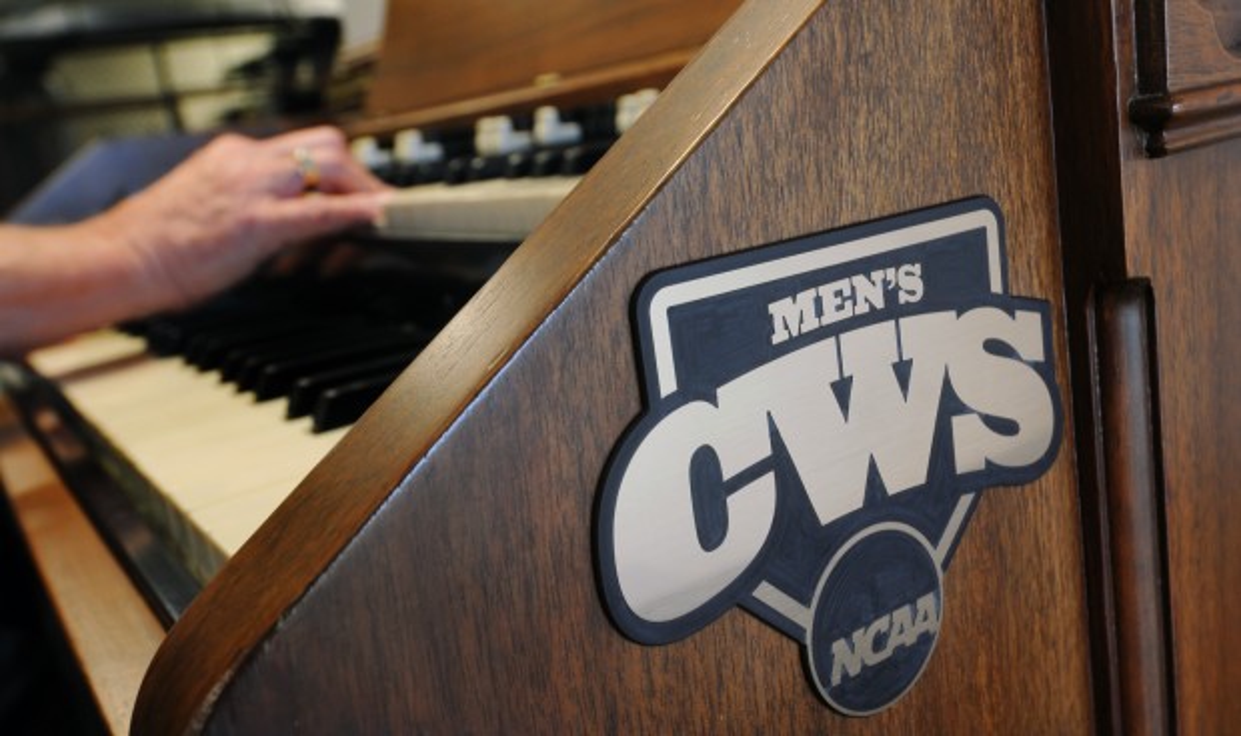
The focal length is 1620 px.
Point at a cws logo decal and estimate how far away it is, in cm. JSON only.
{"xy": [825, 439], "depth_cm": 62.3}
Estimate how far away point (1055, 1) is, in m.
0.66
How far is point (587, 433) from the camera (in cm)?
58.1
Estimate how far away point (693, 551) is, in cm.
59.7
